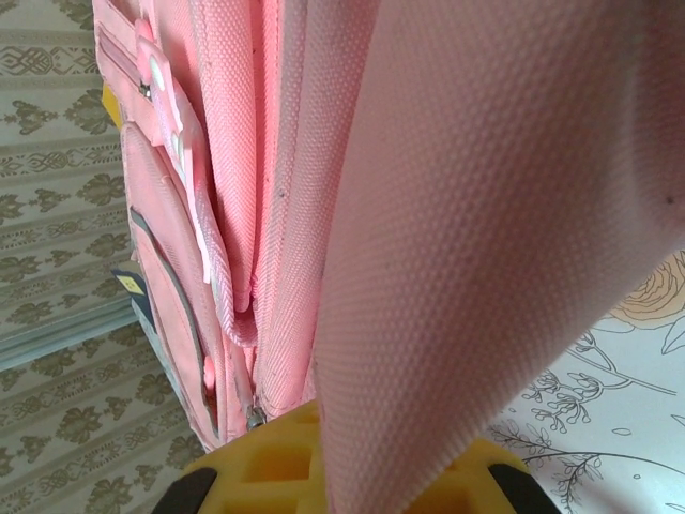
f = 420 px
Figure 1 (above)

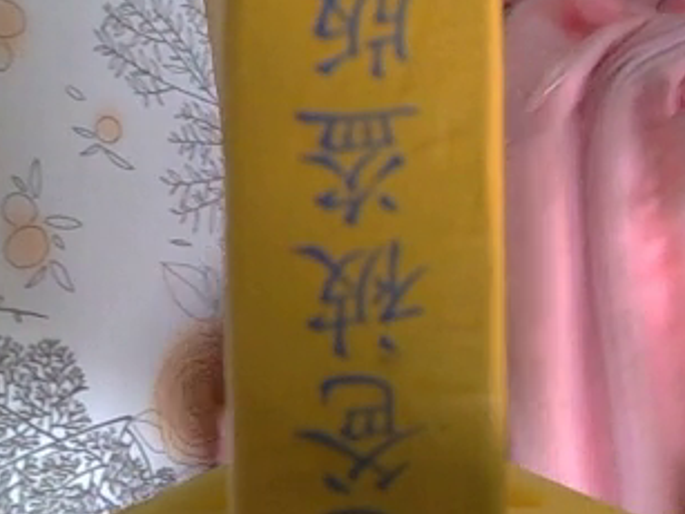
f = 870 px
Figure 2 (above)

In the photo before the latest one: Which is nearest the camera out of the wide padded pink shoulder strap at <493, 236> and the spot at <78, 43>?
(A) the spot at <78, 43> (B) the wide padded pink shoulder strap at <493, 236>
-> B
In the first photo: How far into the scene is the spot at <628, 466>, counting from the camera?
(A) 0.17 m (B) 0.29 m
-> A
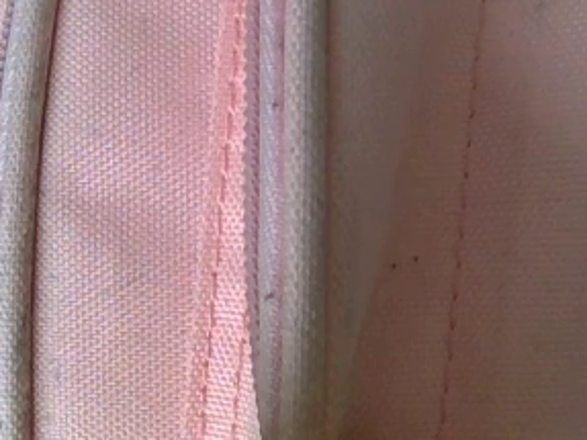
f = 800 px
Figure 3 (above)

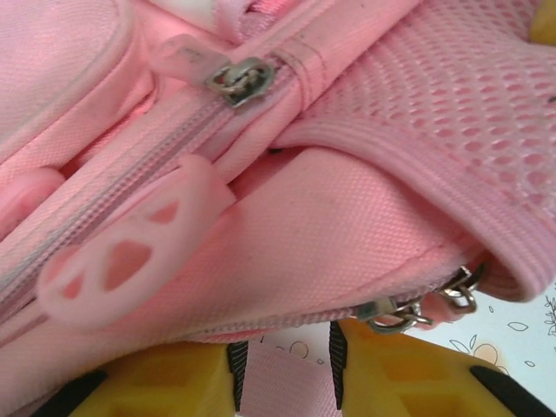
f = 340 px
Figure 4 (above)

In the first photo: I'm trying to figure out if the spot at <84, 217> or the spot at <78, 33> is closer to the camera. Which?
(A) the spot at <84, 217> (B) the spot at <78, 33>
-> B
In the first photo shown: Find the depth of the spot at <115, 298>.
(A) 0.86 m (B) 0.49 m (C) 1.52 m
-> A
